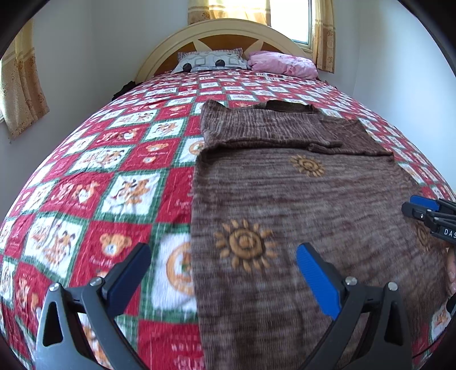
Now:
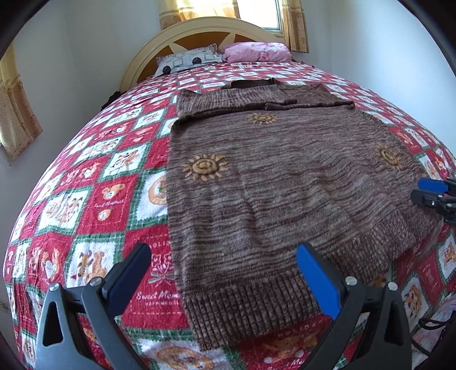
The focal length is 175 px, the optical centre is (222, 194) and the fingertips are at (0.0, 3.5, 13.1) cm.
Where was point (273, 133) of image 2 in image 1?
[323, 195]
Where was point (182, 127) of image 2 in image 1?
[210, 159]
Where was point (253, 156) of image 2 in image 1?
[305, 234]
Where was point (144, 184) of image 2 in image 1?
[158, 250]
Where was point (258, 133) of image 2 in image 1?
[306, 192]
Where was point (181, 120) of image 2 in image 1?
[210, 149]
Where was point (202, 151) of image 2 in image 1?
[240, 212]
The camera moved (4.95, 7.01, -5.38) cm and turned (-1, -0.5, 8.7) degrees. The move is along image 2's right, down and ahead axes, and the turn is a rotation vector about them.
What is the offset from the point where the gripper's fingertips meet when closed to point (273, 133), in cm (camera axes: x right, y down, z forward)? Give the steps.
Same point in image 1: (323, 195)
Lens distortion: too large to triangulate
Estimated depth ≈ 24.5 cm
Right of the camera ≈ 7.6 cm
Down from the camera ≈ -9.1 cm
Offset = (right, down, depth) - fingertips = (7.6, -9.1, 24.5) - (0.0, 3.5, 13.1) = (7.6, -12.6, 11.4) cm
Between the fingers? no
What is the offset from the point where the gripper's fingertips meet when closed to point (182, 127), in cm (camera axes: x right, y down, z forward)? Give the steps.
Same point in image 1: (210, 159)
Lens distortion: too large to triangulate
Estimated depth ≈ 29.6 cm
Right of the camera ≈ -7.3 cm
Down from the camera ≈ -12.1 cm
Offset = (right, down, depth) - fingertips = (-7.3, -12.1, 29.6) - (0.0, 3.5, 13.1) = (-7.3, -15.6, 16.5) cm
Between the fingers? no
